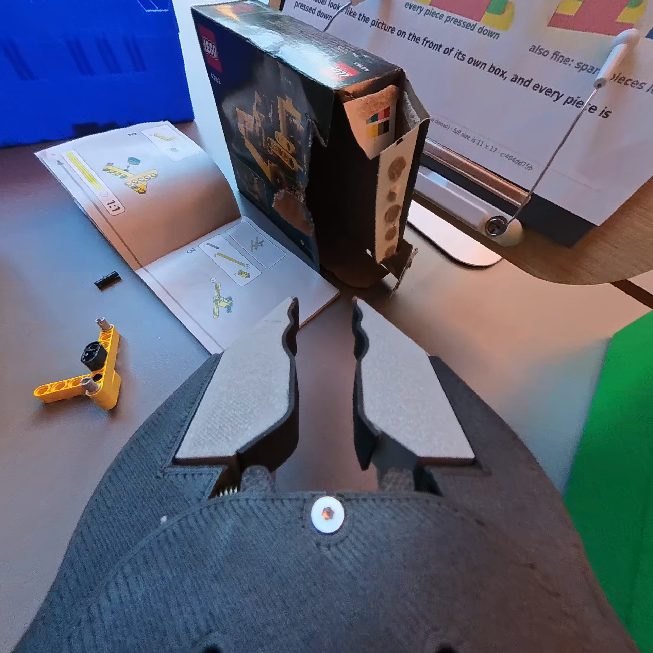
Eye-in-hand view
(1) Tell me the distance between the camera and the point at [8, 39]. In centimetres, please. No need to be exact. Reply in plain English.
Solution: The point at [8, 39] appears at a camera distance of 22 centimetres.
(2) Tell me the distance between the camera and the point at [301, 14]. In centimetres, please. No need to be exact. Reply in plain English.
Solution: The point at [301, 14] appears at a camera distance of 22 centimetres.
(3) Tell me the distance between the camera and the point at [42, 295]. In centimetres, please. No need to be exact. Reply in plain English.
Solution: The point at [42, 295] appears at a camera distance of 19 centimetres.
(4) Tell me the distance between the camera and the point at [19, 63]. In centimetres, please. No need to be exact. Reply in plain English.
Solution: The point at [19, 63] appears at a camera distance of 24 centimetres.
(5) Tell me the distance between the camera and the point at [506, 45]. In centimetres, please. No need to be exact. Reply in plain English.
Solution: The point at [506, 45] appears at a camera distance of 15 centimetres.
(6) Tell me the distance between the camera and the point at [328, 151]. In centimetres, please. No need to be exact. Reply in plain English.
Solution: The point at [328, 151] appears at a camera distance of 15 centimetres.
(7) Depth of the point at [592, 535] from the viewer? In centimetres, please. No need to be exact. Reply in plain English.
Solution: From where the picture was taken, the point at [592, 535] is about 12 centimetres away.
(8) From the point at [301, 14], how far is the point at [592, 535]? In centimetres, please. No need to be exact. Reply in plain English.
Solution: The point at [301, 14] and the point at [592, 535] are 38 centimetres apart.
